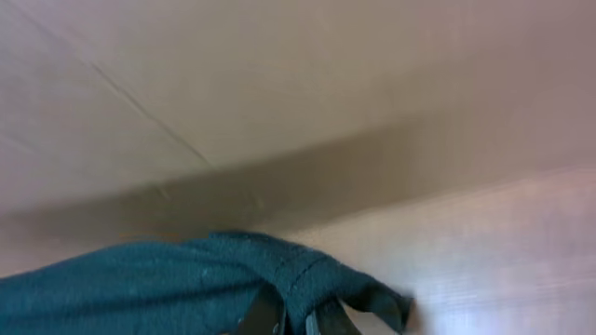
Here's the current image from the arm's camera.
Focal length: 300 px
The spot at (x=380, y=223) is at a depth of 50.5 centimeters.
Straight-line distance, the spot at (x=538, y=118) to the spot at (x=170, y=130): 45.6 centimeters.
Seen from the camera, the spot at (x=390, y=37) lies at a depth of 27.4 centimeters.
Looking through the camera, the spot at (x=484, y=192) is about 45.8 centimeters away.
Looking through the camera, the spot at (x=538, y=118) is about 38.3 centimeters away.
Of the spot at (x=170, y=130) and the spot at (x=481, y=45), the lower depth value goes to the spot at (x=481, y=45).
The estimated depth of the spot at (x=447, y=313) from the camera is 39.6 centimeters.
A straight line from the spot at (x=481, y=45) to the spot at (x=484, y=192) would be 25.5 centimeters long.
